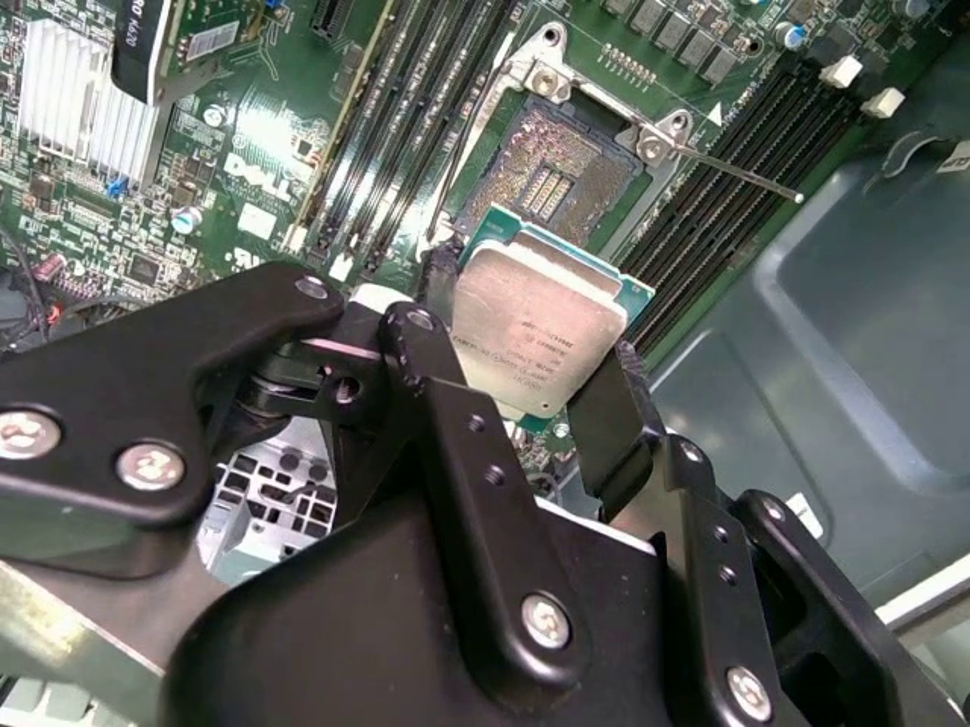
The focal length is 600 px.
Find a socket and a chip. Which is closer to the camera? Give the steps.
Socket: at (552, 176), depth ≈ 22.8 cm
Chip: at (543, 327), depth ≈ 14.5 cm
Compare the depths: 14.5 < 22.8
Answer: chip
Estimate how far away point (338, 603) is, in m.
0.061
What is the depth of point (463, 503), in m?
0.073
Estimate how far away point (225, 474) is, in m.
0.314
